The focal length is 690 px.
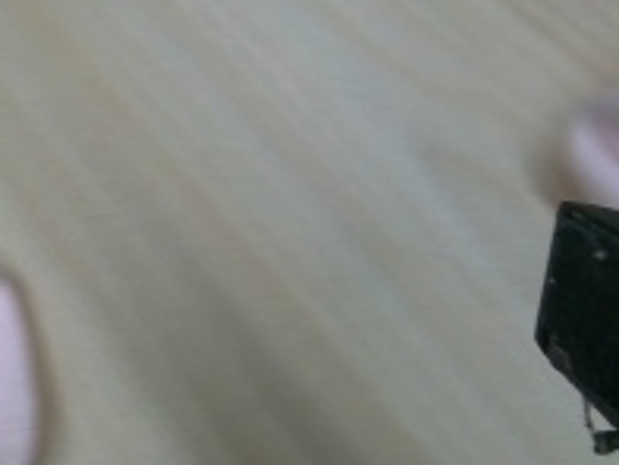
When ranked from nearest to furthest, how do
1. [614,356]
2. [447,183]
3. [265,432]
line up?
[614,356], [265,432], [447,183]

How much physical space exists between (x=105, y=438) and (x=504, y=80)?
5.66 inches

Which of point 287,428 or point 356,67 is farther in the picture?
point 356,67

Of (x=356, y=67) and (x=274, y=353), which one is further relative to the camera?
(x=356, y=67)

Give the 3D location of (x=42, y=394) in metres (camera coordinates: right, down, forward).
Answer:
(-0.068, 0.042, 0.168)

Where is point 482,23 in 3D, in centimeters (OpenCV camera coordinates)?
(4.8, -6.0, 20.5)

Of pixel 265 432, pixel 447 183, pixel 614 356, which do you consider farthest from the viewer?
pixel 447 183

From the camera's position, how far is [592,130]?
0.190 m

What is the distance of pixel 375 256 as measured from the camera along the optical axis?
18.5 cm

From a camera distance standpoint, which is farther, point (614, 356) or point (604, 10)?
point (604, 10)

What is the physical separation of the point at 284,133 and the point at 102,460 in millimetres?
98

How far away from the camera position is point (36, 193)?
180 mm

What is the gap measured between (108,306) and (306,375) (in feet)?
0.175

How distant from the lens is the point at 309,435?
0.172m

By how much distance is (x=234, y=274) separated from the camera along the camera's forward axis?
7.09 inches

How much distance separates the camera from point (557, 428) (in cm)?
17.9

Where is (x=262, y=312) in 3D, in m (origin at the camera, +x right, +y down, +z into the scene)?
(-0.013, 0.020, 0.178)

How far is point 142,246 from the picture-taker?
0.589 ft

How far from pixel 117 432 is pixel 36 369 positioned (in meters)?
0.027

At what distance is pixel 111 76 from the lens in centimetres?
19.1

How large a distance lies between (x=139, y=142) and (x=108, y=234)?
0.028 meters

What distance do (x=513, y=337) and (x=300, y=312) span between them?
5.2 centimetres

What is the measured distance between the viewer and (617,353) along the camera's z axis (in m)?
0.086
